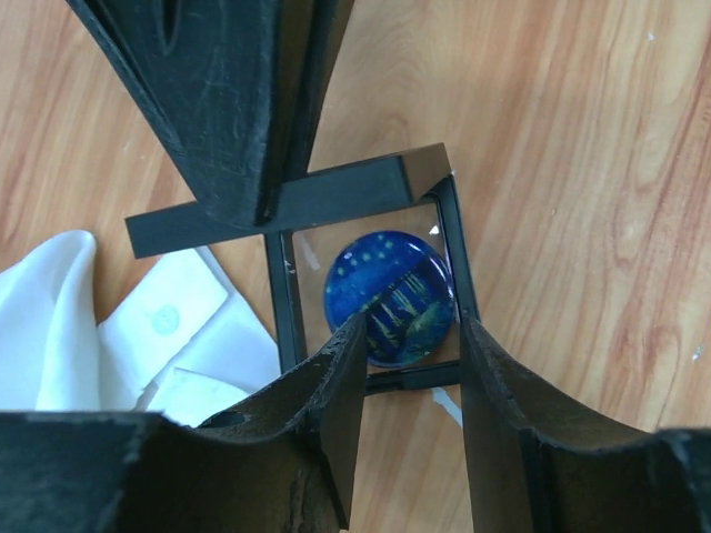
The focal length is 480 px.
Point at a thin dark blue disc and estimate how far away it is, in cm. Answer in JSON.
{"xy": [388, 274], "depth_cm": 15.2}
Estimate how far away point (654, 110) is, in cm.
15.6
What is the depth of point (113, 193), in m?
0.22
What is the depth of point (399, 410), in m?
0.17
